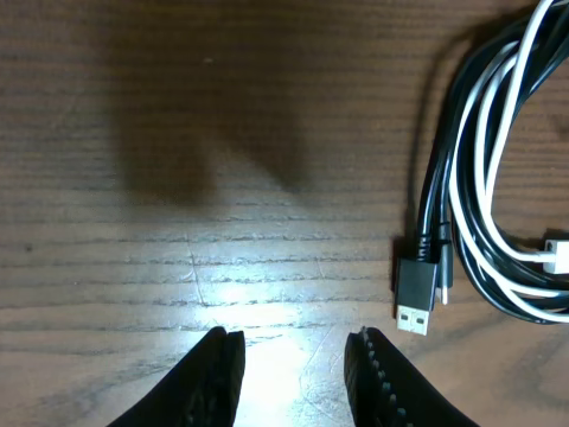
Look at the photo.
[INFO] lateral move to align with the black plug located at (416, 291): 47 mm to the right.
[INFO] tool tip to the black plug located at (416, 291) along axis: 47 mm.
